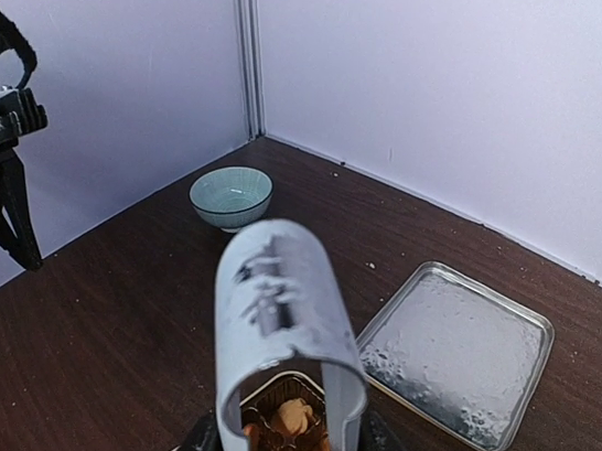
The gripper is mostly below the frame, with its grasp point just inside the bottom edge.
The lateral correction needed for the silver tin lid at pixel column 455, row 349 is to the right.
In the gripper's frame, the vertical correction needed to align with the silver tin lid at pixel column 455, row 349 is 16.5 cm down.
